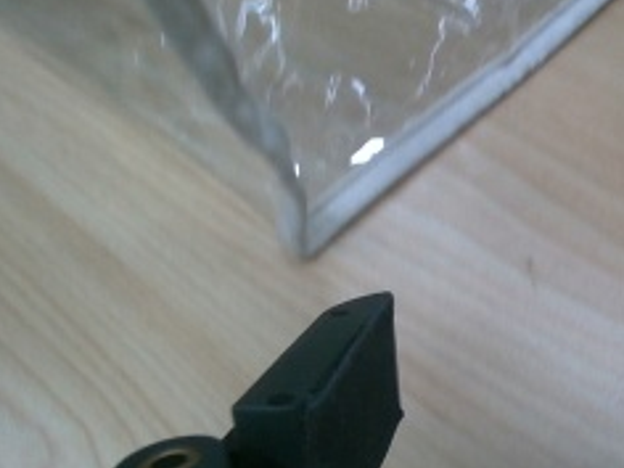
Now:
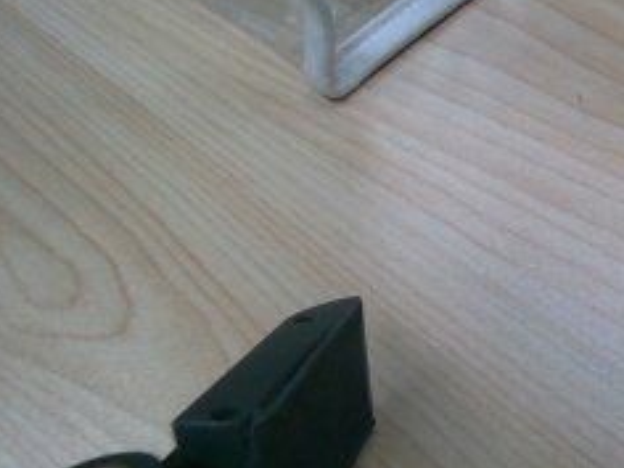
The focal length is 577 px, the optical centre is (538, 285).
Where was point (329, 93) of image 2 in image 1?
[299, 253]
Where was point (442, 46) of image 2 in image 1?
[405, 203]
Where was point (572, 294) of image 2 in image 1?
[518, 465]
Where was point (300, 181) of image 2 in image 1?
[270, 344]
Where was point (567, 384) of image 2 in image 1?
out of view
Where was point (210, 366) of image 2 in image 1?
out of view
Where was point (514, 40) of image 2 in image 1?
[471, 200]
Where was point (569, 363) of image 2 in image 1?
out of view
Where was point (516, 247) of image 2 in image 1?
[470, 416]
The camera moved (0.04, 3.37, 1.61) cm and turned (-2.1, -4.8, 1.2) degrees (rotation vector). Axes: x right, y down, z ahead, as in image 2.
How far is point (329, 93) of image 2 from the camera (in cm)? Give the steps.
Same point in image 1: (299, 253)
Lens distortion: small
Without the rotation = (299, 253) rotated by (2.1, 4.8, -1.2) degrees = (353, 237)
Disparity in y = 237 − 93 = 144 px
Pixels from centre = 237 − 285 = -48 px
Depth = (focal length × move down − pixels from centre × move ahead) / disparity = (577 × 3.37 − (-48) × 1.61) / 144 = (1944.49 − (-77.28)) / 144 = 2021.77 / 144 = 14.0 cm
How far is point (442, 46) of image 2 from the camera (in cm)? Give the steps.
Same point in image 1: (405, 203)
Lens distortion: small
Without the rotation = (405, 203) rotated by (2.1, 4.8, -1.2) degrees = (453, 185)
Disparity in y = 185 − 46 = 139 px
Pixels from centre = 185 − 285 = -100 px
Depth = (focal length × move down − pixels from centre × move ahead) / disparity = (577 × 3.37 − (-100) × 1.61) / 139 = (1944.49 − (-161)) / 139 = 2105.49 / 139 = 15.1 cm
